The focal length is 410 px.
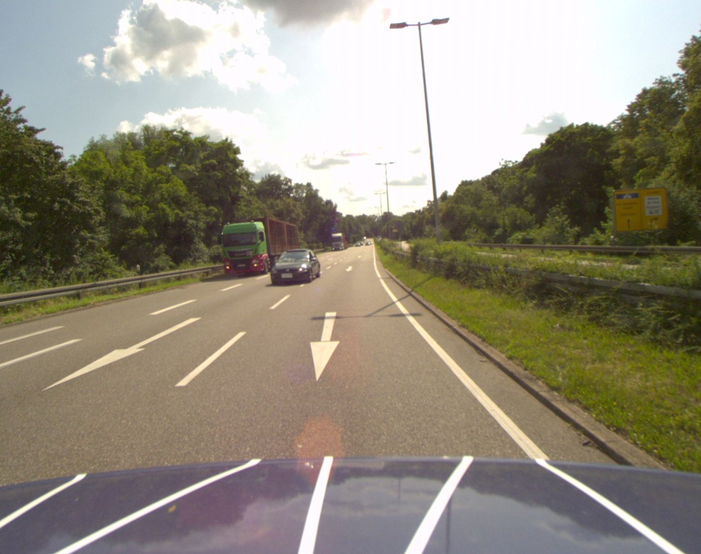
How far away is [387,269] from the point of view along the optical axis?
950 inches

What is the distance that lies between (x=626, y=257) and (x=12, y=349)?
25.3 meters

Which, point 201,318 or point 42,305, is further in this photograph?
point 42,305

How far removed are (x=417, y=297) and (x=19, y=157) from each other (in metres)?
18.2

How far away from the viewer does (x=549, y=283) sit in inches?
310

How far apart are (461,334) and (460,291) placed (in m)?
4.94

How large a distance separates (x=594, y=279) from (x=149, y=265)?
27.1 m

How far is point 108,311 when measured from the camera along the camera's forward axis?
13290 mm

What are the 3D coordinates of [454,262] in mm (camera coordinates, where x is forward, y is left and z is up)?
(13688, -3354, 505)

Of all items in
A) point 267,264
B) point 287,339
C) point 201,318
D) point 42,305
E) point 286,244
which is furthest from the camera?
point 286,244

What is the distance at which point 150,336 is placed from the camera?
8.52 metres

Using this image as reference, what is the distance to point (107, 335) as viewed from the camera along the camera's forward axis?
882cm

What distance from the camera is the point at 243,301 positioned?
13299 mm

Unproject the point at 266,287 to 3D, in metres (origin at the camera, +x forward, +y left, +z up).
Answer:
(17.87, 3.72, -0.46)

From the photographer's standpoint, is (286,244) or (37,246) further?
(286,244)

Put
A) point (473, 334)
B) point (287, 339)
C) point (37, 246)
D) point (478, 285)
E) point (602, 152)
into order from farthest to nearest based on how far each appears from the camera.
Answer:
point (602, 152) → point (37, 246) → point (478, 285) → point (287, 339) → point (473, 334)

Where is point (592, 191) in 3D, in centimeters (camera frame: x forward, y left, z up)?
(5944, -3386, 1214)

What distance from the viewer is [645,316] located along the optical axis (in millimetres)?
5612

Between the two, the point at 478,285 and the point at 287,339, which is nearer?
the point at 287,339

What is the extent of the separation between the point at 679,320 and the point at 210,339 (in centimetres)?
710

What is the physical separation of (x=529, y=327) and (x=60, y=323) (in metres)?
11.8

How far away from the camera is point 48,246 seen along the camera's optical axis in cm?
1727

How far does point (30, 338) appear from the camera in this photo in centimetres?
914
